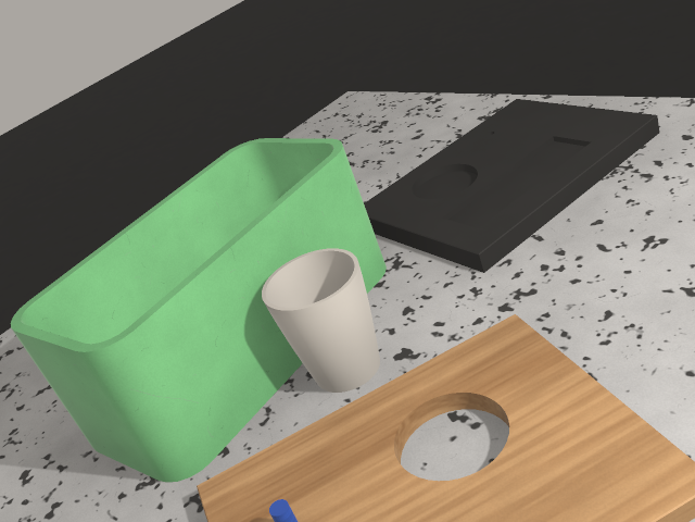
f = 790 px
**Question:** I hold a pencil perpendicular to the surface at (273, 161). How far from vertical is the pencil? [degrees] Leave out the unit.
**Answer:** 90

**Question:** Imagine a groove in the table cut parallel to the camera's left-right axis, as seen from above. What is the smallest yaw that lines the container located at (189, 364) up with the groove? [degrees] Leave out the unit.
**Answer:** 53

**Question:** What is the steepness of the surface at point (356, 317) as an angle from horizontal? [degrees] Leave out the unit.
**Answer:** 83

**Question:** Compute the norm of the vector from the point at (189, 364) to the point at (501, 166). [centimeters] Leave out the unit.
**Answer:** 23

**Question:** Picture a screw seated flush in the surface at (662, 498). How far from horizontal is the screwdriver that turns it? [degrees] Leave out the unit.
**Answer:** 90

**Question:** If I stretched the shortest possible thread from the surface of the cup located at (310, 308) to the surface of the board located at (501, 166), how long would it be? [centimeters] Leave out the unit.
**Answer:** 7

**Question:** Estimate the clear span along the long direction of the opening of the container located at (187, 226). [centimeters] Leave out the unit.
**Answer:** 17

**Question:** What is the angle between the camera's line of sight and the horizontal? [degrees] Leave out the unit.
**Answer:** 30

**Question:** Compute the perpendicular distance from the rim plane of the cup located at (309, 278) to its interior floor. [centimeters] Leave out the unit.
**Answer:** 5

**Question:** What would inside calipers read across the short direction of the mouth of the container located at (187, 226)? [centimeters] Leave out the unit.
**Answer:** 8

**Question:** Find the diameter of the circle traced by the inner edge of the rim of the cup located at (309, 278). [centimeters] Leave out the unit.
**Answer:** 4

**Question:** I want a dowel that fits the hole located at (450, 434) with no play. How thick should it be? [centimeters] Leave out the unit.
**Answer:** 5

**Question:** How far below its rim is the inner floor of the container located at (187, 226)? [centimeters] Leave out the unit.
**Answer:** 7

